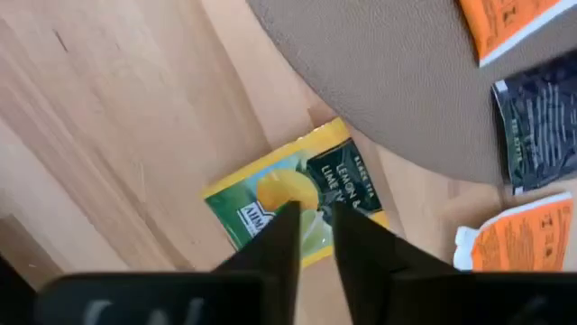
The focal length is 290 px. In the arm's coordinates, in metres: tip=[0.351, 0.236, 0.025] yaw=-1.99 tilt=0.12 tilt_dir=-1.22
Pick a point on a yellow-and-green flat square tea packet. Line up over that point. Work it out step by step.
Yellow-and-green flat square tea packet: at (261, 194)
Where the gripper would land: (306, 186)
Error right in the picture ≈ -0.022 m
Error up in the picture ≈ -0.003 m
Picture right, in the arm's axes = (cos(yaw), sin(yaw)) = (cos(-1.99), sin(-1.99)) = (-0.407, -0.913)
Picture up, in the arm's axes = (-sin(yaw), cos(yaw)) = (0.913, -0.407)
Move = error right * picture right + error up * picture up = -0.022 * (-0.407, -0.913) + (-0.003) * (0.913, -0.407) = (0.006, 0.021) m
Target = tip + move = (0.351, 0.236) + (0.006, 0.021) = (0.357, 0.257) m
Distance to move = sqrt(0.006^2 + 0.021^2) = 0.022 m
Lined up before the move (within 0.02 m)? 0.022 >= 0.02, so no
